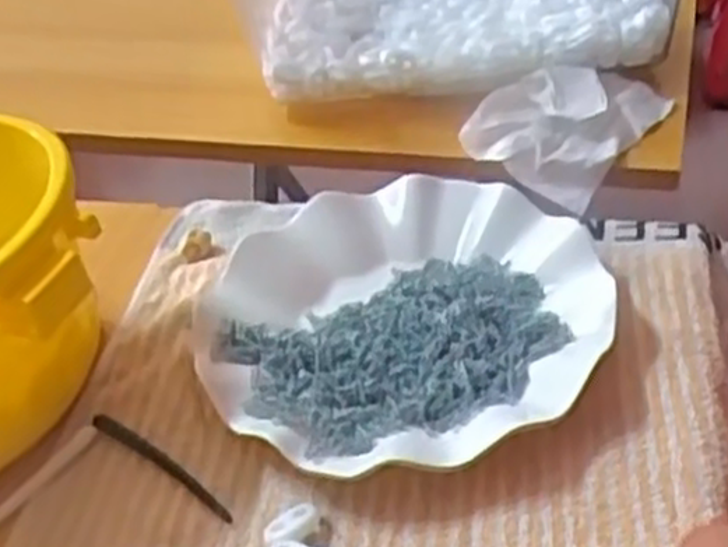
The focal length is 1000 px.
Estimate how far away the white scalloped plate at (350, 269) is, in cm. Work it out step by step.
Opposite edges: (192, 330), (616, 330)
True size ≈ 19.4 cm
Size in pixels = 616 − 192 = 424 px
Depth = focal length × true size / size in pixels = 1000 × 19.4 / 424 = 45.8 cm
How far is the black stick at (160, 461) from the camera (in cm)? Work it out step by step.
Opposite edges: (94, 416), (231, 515)
True size ≈ 6.9 cm
Size in pixels = √((231 − 94)² + (515 − 416)²) = 169 px
Depth = focal length × true size / size in pixels = 1000 × 6.9 / 169 = 40.8 cm
